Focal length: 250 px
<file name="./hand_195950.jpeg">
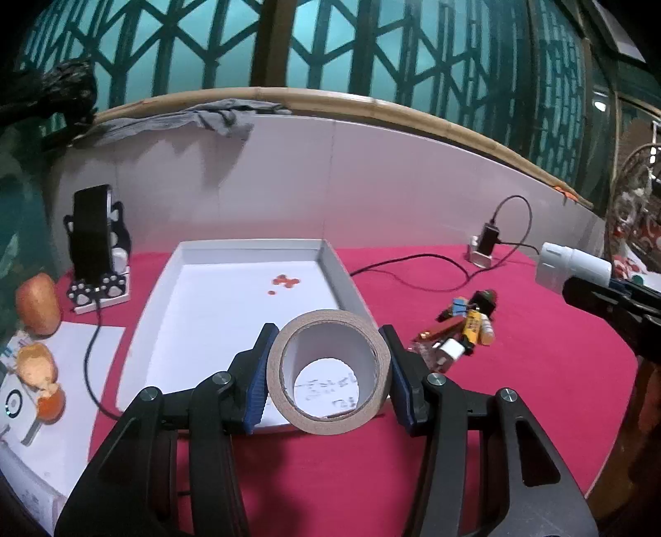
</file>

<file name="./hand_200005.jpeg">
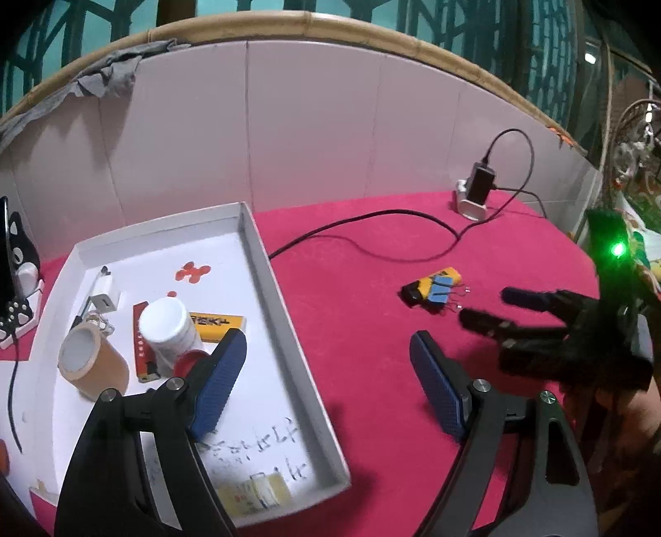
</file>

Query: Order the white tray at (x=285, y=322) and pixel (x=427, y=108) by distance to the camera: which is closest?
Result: Closer: the white tray at (x=285, y=322)
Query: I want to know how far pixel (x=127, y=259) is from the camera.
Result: Roughly 25.4 cm from the viewpoint.
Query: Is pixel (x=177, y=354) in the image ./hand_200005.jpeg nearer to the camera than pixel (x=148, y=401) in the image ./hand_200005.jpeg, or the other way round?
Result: Pixel (x=148, y=401) in the image ./hand_200005.jpeg, by the look of it.
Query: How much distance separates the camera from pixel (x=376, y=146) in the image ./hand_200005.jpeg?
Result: 36.6 cm, roughly.
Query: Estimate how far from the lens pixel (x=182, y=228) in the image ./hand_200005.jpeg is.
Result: The camera is 27.4 cm from pixel (x=182, y=228) in the image ./hand_200005.jpeg.
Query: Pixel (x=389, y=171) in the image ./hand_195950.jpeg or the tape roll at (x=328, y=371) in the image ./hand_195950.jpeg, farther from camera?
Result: The farther one is pixel (x=389, y=171) in the image ./hand_195950.jpeg.
